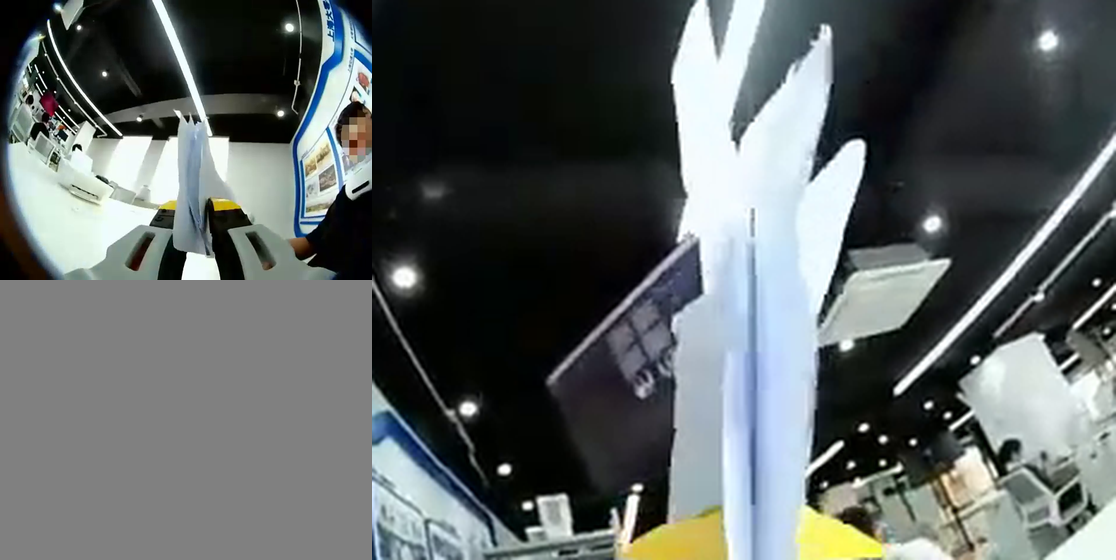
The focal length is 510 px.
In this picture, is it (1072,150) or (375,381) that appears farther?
(1072,150)

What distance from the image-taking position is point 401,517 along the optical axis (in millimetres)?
2350

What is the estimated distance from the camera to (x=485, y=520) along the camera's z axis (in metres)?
4.750

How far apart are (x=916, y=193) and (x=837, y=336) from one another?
1.271m

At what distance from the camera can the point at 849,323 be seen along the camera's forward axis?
3.753 m

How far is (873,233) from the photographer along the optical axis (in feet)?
11.515

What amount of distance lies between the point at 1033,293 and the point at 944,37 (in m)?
3.827

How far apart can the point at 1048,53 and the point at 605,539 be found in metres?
5.459

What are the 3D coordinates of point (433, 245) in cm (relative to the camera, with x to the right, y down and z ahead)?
(-177.2, -20.0, 248.2)

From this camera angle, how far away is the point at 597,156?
2.443 meters

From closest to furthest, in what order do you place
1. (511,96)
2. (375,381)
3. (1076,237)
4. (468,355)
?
(511,96)
(375,381)
(468,355)
(1076,237)

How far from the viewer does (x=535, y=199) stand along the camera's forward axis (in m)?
2.512

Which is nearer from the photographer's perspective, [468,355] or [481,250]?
[481,250]

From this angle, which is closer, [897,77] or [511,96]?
[511,96]

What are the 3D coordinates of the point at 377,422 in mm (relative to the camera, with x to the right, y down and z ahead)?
(-2245, 868, 2406)

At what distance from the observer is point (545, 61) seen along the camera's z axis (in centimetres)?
195.8

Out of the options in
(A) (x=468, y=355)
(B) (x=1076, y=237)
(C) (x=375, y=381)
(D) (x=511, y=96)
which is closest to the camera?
(D) (x=511, y=96)

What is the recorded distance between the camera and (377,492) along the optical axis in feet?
6.911

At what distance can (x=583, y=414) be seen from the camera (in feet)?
3.742

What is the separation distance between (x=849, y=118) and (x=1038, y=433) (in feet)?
15.679

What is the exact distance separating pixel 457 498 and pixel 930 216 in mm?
4804

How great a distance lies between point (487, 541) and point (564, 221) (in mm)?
4104

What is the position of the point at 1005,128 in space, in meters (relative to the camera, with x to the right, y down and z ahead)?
(1.768, -1.036, 2.993)
